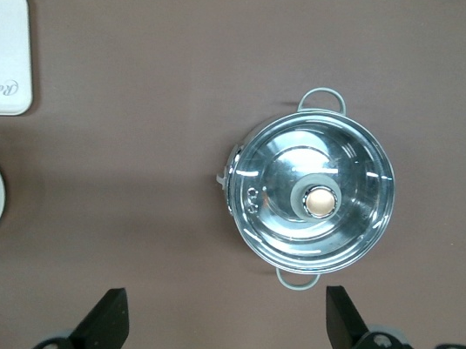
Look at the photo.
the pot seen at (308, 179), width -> ~24.7 centimetres.
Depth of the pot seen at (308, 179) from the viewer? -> ~46.5 centimetres.
